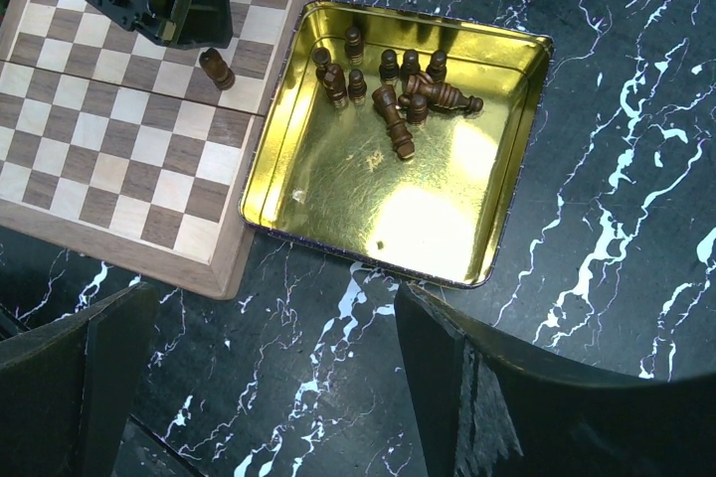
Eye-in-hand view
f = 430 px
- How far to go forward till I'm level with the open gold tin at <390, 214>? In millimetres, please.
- 142 millimeters ahead.
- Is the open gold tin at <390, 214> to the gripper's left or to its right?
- Hmm, right.
